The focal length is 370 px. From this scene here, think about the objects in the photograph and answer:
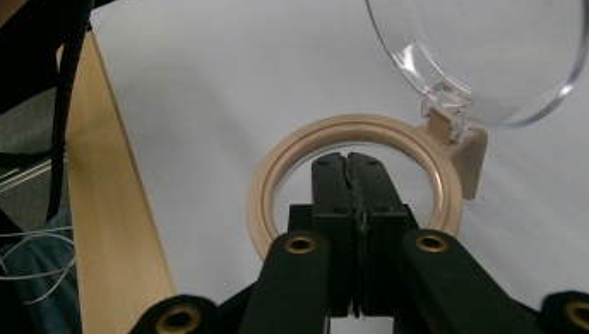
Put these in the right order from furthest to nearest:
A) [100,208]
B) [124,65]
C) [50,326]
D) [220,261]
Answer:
[124,65] > [50,326] > [100,208] > [220,261]

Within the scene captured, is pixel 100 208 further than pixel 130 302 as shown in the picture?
Yes

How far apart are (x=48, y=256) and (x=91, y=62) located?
0.203 metres

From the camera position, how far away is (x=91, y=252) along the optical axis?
26.6 centimetres

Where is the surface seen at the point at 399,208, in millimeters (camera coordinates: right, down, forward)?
(23, 9, 79)

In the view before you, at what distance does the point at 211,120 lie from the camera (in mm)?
314

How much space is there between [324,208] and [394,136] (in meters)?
0.077

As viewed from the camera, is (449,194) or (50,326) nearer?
(449,194)

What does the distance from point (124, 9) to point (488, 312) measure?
1.704ft

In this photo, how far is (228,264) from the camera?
23.5cm

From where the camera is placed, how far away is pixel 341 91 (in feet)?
1.002

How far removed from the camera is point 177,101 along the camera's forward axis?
337 mm

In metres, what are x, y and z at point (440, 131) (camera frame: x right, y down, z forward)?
(0.058, -0.014, 0.145)

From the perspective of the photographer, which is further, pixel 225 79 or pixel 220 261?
pixel 225 79

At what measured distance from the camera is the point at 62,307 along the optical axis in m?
0.329

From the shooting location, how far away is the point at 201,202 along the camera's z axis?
267mm

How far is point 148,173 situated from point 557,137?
0.292 meters

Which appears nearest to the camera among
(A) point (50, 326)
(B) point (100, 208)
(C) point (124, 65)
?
(B) point (100, 208)

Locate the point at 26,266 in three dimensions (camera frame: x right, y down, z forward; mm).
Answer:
(-249, 92, 359)

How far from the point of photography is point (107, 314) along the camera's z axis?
0.779 ft

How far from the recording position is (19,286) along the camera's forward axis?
13.52 inches

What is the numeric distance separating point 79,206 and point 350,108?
222 mm

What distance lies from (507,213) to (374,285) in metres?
0.175
